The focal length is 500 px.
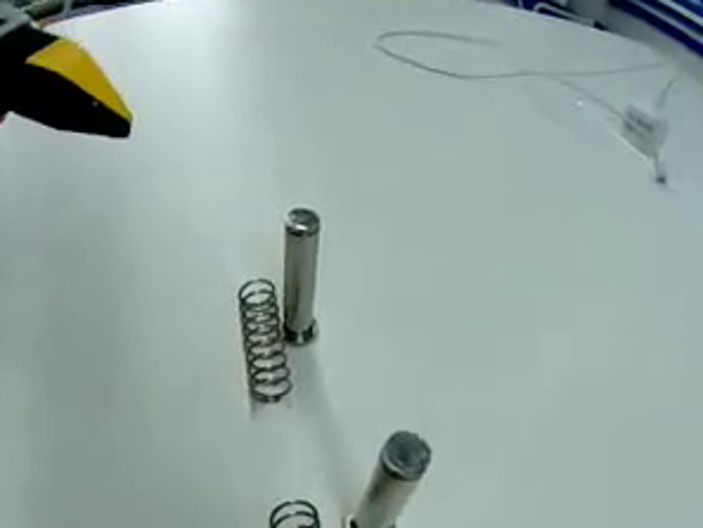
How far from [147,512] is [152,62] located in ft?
1.387

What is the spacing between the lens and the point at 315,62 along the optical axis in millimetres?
439

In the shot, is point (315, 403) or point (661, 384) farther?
point (661, 384)

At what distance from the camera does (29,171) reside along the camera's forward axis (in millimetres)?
285

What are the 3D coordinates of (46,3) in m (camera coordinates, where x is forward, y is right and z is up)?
(1.762, -1.314, 1.299)

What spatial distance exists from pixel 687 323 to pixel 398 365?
0.184 m

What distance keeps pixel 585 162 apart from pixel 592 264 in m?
0.137

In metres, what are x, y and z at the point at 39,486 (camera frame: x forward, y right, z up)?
(0.138, -0.111, -0.073)

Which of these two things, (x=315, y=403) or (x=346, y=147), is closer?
(x=315, y=403)

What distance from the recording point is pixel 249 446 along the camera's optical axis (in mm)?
162

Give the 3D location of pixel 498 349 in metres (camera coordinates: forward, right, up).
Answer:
(0.208, 0.064, -0.035)

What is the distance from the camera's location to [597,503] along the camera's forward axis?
158 mm

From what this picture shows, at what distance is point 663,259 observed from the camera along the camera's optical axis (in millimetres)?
285

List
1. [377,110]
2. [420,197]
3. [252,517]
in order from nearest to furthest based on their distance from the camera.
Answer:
[252,517]
[420,197]
[377,110]

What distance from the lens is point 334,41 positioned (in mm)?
494

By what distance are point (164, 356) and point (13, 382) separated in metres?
0.068

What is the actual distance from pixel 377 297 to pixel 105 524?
145 millimetres

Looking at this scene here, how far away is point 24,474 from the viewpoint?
140mm

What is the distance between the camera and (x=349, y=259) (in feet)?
0.782

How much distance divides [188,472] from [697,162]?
552 millimetres

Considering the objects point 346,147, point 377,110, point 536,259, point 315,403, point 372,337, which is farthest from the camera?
point 377,110

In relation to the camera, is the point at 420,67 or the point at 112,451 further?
the point at 420,67

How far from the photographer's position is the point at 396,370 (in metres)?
0.193
